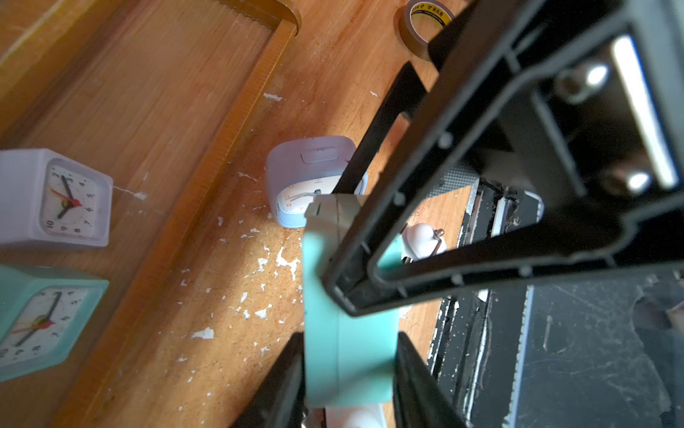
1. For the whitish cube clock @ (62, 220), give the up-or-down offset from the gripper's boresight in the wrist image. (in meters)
Up by 0.003 m
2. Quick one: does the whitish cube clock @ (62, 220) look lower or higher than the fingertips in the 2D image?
Higher
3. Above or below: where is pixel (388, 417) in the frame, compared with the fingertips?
Below
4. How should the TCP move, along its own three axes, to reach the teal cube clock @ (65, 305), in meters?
Left by 0.198 m, down by 0.046 m, forward by 0.059 m
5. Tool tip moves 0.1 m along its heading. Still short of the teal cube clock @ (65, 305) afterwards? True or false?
False
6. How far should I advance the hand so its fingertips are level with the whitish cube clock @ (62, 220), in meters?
0.086 m
